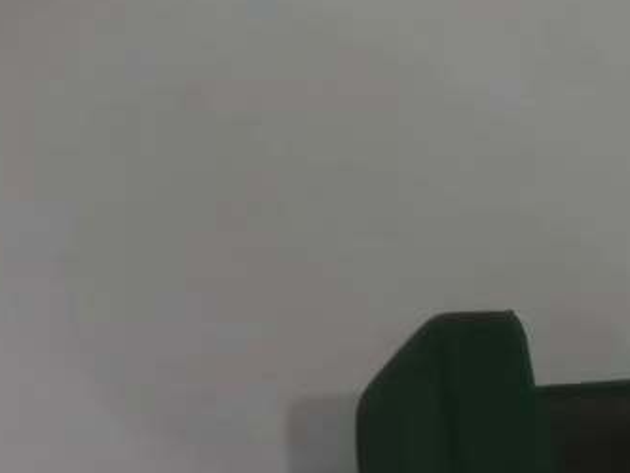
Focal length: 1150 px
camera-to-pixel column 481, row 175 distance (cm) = 30.1
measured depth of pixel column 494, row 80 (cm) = 31.1
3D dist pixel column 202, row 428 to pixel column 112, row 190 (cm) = 6.9
